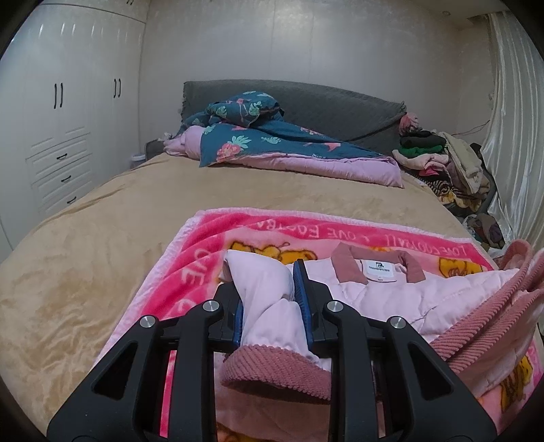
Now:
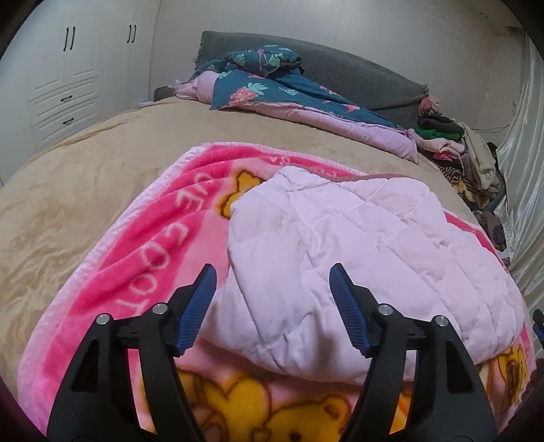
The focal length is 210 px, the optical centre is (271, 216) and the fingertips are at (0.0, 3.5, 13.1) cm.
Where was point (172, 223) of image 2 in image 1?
[182, 298]
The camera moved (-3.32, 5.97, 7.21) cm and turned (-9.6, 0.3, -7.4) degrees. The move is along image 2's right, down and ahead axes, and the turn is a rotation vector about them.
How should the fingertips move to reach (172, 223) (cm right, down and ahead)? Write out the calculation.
Match in image 1: (182, 298)
Lens distortion: too large to triangulate
Estimated depth ~ 27.6 cm
Right of the camera ~ -14.1 cm
Down from the camera ~ 0.9 cm
Offset = (right, down, depth) - fingertips = (-14.1, 0.9, 27.6) - (0.0, 3.5, 13.1) = (-14.1, -2.6, 14.5) cm
Would closing now pinch that exact spot? no
